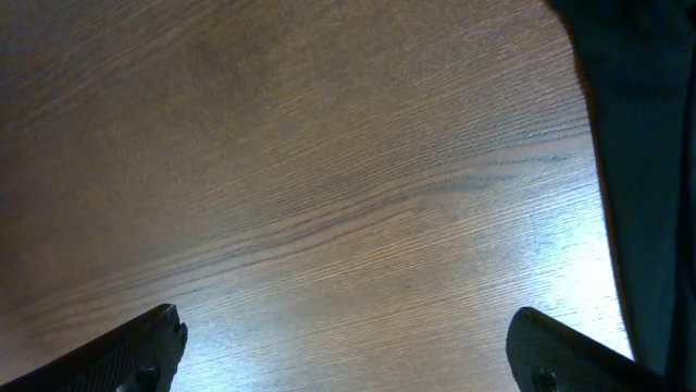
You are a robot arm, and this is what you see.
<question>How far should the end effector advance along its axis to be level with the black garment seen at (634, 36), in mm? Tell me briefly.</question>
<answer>That'd be 145mm.</answer>
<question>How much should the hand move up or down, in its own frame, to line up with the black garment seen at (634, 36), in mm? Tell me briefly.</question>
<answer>Go 70mm up.</answer>
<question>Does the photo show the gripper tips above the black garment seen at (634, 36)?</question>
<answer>No.</answer>
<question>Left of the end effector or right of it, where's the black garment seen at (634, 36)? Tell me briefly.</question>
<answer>My answer: right.</answer>
